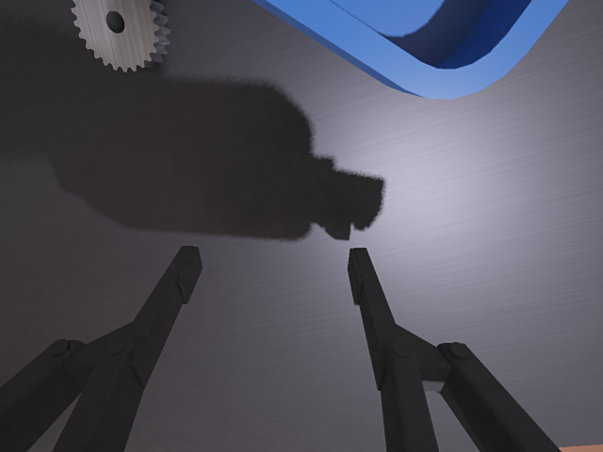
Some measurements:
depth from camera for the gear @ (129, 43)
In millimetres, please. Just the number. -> 101
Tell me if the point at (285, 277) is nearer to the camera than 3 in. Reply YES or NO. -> NO
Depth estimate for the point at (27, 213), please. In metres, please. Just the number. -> 0.146
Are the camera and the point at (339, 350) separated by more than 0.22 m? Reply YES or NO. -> NO
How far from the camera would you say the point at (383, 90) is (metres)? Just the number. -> 0.108
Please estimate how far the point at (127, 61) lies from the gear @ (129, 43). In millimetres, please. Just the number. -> 6
